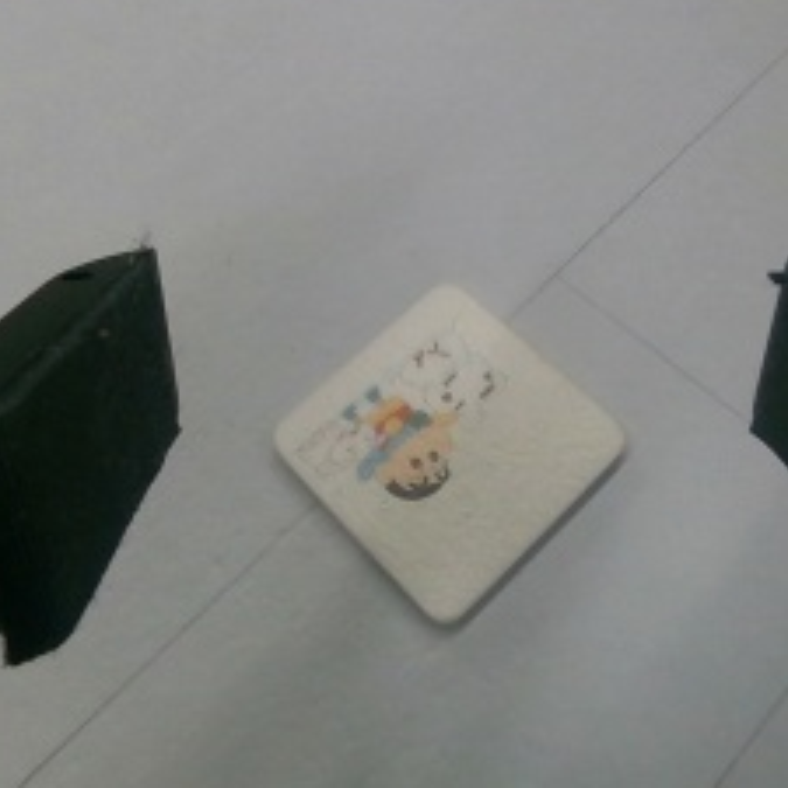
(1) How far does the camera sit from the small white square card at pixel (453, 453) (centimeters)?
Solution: The small white square card at pixel (453, 453) sits about 16.2 centimeters away.
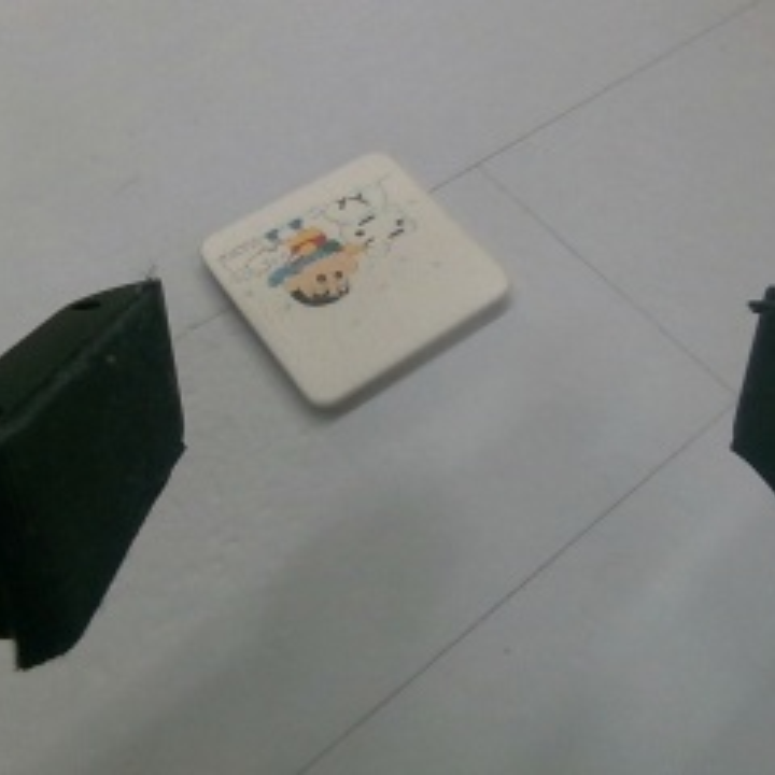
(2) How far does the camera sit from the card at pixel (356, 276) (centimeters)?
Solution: The card at pixel (356, 276) sits about 16.7 centimeters away.
